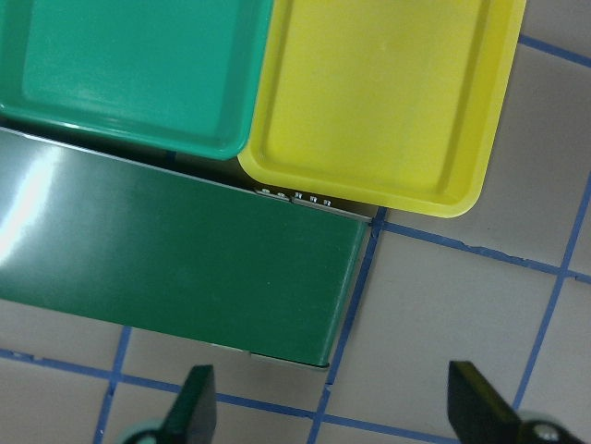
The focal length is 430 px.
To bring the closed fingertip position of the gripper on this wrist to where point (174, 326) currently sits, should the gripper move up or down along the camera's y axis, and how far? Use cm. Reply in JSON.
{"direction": "down", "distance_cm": 4.0}

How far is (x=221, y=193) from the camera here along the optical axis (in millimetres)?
391

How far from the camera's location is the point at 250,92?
0.418 m

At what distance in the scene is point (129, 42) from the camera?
0.426 m

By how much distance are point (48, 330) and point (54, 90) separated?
25.1cm

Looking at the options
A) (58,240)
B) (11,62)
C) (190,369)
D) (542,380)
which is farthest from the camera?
(542,380)

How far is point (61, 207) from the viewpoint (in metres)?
0.379

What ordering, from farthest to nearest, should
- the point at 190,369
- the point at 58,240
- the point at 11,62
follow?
the point at 190,369 → the point at 11,62 → the point at 58,240

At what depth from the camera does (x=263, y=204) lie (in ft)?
1.301

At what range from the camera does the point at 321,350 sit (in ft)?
1.384

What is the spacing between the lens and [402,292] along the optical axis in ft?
1.628

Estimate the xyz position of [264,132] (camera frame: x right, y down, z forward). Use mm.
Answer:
(-35, -94, 452)

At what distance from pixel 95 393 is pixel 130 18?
1.309ft

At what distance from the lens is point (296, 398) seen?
1.640ft

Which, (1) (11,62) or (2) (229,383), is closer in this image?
(1) (11,62)

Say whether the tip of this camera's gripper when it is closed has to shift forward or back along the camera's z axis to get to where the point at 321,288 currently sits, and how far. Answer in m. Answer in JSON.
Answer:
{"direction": "forward", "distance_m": 0.254}

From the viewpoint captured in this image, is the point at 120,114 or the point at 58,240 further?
the point at 120,114

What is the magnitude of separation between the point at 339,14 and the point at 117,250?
32.2 centimetres

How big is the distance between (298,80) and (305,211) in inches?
5.81

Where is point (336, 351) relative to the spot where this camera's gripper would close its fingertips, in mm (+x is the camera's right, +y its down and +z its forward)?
(33, 91, 336)

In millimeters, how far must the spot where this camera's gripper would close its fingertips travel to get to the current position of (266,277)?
250

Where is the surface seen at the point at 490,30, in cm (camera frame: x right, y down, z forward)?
(20.6, -20.5, 45.7)

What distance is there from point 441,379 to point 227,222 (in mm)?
327

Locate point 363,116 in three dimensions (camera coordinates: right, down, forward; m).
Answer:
(0.071, -0.114, 0.462)

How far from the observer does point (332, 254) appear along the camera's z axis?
16.15 inches

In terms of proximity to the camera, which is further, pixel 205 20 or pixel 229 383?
pixel 229 383

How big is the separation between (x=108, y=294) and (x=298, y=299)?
0.575 ft
